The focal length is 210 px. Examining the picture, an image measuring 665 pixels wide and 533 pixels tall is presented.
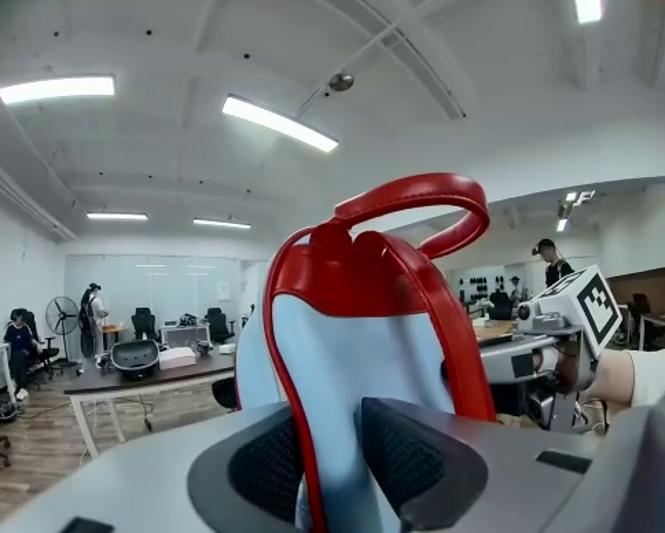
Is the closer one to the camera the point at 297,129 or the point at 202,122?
the point at 297,129

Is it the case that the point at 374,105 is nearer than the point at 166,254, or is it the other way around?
the point at 374,105

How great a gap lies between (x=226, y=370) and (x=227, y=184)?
4.58m

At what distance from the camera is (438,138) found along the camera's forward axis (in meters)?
2.59

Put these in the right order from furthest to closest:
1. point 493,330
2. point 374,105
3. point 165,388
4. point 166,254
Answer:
point 166,254, point 374,105, point 493,330, point 165,388

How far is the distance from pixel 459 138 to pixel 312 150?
2.43 metres

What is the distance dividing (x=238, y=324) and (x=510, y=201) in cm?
625.4

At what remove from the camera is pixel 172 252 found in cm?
461.2

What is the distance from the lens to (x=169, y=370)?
3.497 feet

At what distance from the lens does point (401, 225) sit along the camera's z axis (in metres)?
3.00

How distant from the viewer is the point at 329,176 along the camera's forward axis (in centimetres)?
442.6

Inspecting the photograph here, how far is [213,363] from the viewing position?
4.123ft

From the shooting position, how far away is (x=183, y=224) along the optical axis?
16.043 ft

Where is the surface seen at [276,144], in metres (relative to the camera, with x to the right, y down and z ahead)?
(-0.976, -2.161, 3.429)

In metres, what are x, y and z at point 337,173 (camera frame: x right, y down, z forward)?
(0.090, -1.945, 4.232)

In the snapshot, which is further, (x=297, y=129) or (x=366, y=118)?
(x=366, y=118)

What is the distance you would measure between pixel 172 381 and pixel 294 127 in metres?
2.36

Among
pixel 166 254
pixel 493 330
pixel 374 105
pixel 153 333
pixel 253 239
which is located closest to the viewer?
pixel 493 330

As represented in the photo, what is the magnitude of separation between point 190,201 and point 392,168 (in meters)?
4.70

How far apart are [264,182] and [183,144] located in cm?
190.7

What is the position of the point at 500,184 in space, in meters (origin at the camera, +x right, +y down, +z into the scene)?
(1.976, -1.046, 2.020)

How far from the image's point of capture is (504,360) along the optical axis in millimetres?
115

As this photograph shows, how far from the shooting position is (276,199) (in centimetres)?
548.3
